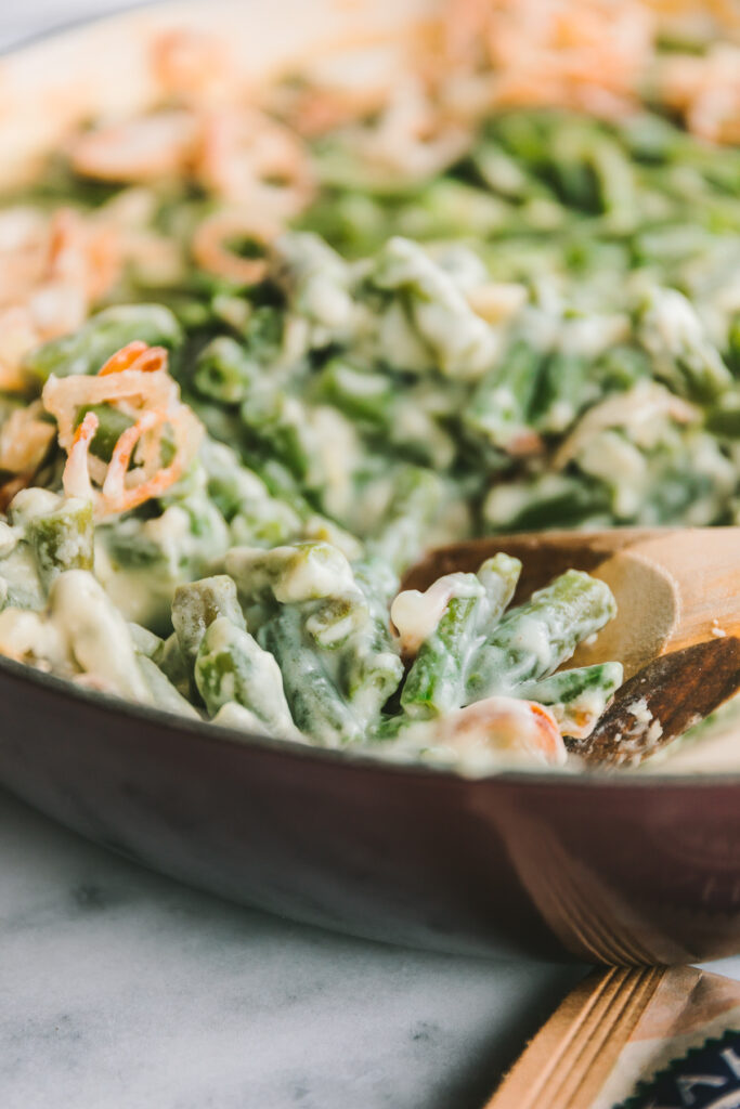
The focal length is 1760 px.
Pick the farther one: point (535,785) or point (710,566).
I'd go with point (710,566).
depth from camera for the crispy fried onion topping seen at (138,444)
Its depth is about 334 mm.
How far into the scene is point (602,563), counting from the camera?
About 345 mm from the camera.
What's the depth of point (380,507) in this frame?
Somewhere near 384 mm.
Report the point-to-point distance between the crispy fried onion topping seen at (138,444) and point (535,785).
About 121 mm.
